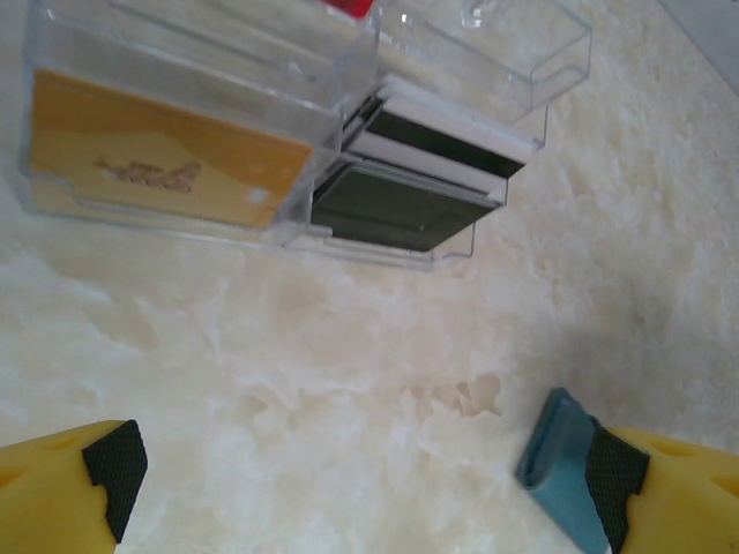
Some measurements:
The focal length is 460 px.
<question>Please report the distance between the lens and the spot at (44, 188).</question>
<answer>Roughly 6.1 inches.</answer>
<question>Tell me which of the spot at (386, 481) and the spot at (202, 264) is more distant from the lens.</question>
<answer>The spot at (386, 481).</answer>
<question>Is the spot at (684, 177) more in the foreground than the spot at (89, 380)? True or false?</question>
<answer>False.</answer>
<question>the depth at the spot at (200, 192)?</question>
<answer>Roughly 6.8 inches.</answer>
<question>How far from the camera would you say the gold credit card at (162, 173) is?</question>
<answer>Roughly 6.3 inches.</answer>
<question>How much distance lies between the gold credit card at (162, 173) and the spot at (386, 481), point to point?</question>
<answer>Roughly 7.3 inches.</answer>
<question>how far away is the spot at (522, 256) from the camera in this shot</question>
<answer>Roughly 12.5 inches.</answer>
